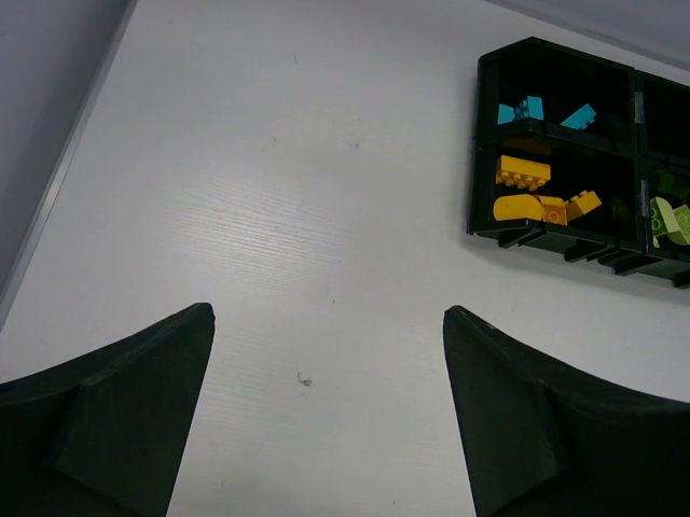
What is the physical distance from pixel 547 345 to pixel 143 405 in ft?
1.575

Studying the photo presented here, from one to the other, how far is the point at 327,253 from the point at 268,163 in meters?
0.122

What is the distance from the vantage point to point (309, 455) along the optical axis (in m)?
0.407

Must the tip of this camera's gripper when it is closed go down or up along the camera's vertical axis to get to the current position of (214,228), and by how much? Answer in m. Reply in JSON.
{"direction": "up", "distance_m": 0.055}

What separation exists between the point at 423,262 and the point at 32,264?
0.398 metres

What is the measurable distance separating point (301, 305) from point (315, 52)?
31.6 cm

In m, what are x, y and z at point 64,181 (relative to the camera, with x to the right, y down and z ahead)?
(-0.284, -0.086, 0.427)

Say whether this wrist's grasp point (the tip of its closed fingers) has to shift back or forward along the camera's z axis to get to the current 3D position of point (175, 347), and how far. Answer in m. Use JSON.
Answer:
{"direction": "back", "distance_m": 0.034}

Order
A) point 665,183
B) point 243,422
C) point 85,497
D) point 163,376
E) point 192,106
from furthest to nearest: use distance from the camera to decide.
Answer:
1. point 665,183
2. point 192,106
3. point 243,422
4. point 163,376
5. point 85,497

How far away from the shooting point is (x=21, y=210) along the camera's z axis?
42.1 centimetres

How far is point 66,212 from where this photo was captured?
0.420 metres

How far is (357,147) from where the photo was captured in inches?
19.58

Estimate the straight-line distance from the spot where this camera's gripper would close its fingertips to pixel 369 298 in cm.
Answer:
30.9

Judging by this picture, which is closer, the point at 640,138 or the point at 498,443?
the point at 498,443

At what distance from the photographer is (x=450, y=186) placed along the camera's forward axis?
0.508 metres

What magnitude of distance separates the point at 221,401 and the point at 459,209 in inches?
13.33

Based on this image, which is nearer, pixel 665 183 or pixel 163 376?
pixel 163 376

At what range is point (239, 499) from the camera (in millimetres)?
387

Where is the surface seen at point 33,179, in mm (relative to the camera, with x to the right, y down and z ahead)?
(-319, -89, 433)

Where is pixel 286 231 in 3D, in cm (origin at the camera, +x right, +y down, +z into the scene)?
(-5.9, -3.7, 45.7)

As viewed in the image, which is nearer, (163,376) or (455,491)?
(163,376)

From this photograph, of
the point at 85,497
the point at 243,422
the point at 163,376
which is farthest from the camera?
the point at 243,422

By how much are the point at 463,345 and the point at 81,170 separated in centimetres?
45.1

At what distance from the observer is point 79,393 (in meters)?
0.074

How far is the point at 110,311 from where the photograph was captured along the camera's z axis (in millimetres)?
405

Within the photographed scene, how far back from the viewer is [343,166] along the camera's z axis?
488mm

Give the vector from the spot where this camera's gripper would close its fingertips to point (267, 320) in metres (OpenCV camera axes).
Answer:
(-0.069, 0.040, 0.281)
